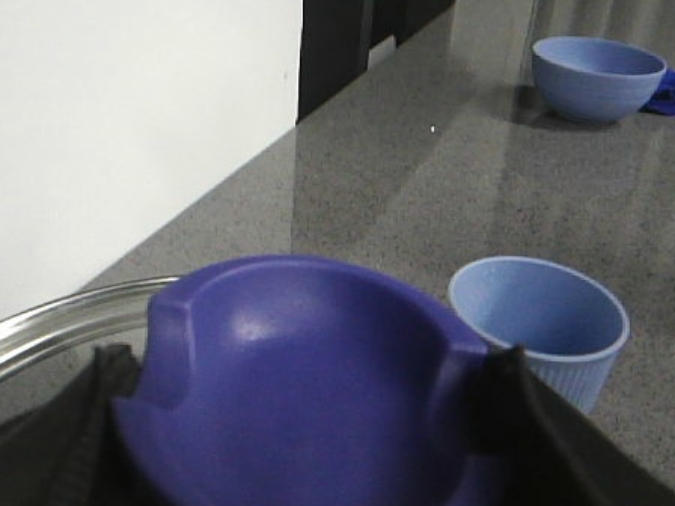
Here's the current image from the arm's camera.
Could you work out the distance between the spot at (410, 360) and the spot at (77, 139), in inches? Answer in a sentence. The vector from the spot at (410, 360) to the spot at (77, 139) has a length of 15.5 in.
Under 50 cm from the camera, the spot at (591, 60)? No.
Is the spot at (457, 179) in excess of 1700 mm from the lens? No.
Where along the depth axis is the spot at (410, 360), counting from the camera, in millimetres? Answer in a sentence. The spot at (410, 360) appears at a camera distance of 131 mm.
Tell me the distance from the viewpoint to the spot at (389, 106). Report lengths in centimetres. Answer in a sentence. Looking through the camera, the spot at (389, 106) is about 86.1 cm away.
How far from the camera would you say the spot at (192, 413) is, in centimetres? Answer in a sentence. The depth of the spot at (192, 413) is 11.7 cm.
